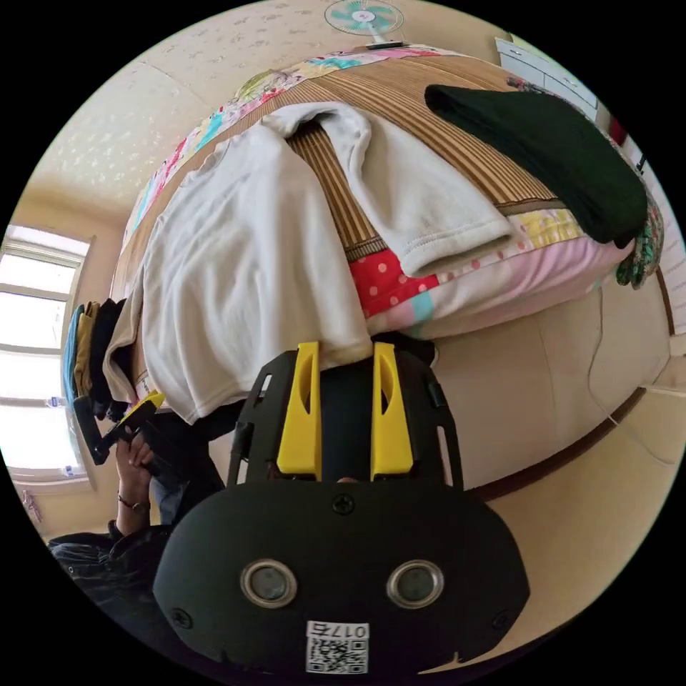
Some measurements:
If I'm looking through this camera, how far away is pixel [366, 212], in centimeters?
16.4
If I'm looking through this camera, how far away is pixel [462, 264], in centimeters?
15.3
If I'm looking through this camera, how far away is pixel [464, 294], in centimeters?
16.3
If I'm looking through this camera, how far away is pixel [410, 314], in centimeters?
18.0
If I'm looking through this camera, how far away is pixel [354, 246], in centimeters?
17.2
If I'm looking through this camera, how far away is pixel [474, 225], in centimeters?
13.2
